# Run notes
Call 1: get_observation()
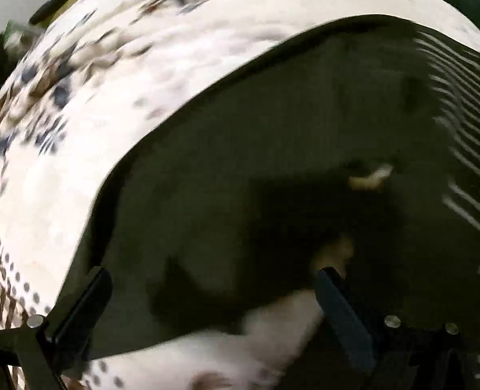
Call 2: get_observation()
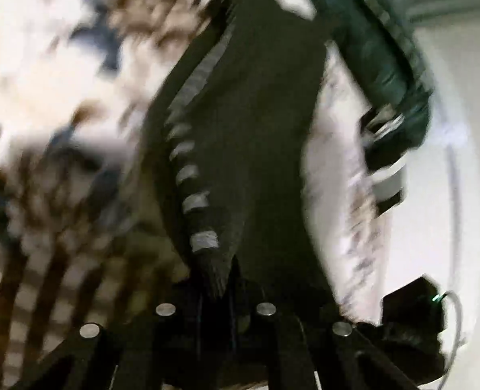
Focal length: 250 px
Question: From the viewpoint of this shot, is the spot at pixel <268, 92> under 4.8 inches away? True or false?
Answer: False

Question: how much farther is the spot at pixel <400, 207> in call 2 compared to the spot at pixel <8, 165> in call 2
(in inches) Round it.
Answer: 31 inches

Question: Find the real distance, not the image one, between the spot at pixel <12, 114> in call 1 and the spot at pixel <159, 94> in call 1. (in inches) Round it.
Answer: 12 inches

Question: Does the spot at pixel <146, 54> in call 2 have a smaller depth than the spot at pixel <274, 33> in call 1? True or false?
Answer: True

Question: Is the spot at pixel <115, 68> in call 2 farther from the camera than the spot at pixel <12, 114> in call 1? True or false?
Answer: False

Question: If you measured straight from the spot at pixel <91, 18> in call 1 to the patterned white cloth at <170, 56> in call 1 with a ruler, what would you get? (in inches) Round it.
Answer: 12 inches

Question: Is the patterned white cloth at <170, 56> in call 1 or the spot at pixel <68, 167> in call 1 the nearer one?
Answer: The spot at pixel <68, 167> in call 1

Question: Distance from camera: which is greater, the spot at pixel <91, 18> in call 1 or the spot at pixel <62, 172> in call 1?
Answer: The spot at pixel <91, 18> in call 1

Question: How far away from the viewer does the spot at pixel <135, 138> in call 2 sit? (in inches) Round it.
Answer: 7 inches

